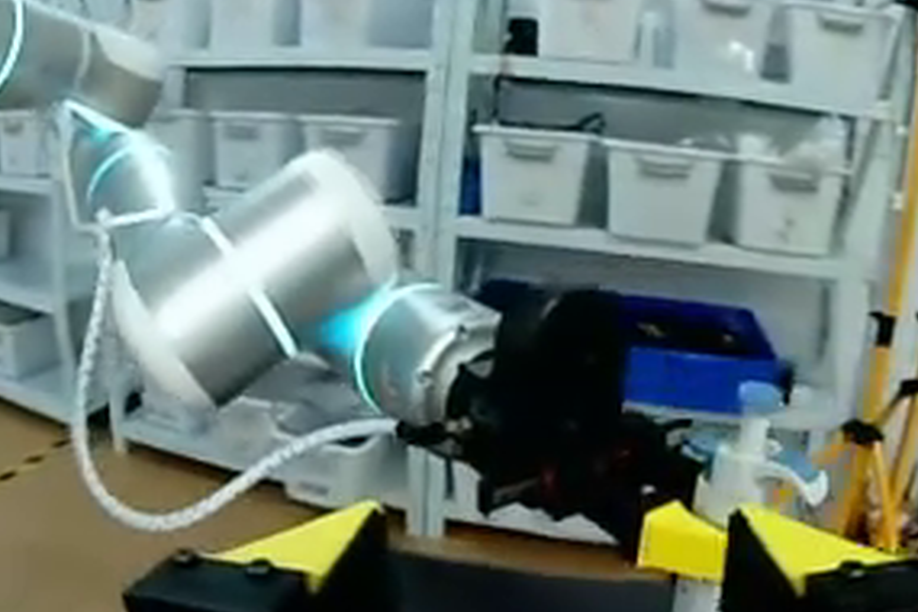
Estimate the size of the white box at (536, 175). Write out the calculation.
Physical span ≈ 24.5 cm
Edges: (484, 172), (584, 179)
Span in the image = √((584 − 484)² + (179 − 172)²) = 100 px
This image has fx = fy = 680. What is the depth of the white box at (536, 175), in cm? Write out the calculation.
Distance from the camera = focal length × physical span ÷ span in the image = 680 × 24.5 ÷ 100 = 166.6 cm
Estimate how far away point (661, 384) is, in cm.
168.1
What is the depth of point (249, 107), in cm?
220.3
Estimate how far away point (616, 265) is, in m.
2.259
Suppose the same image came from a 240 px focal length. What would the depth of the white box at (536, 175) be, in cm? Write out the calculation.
Distance from the camera = focal length × physical span ÷ span in the image = 240 × 24.5 ÷ 100 = 58.8 cm
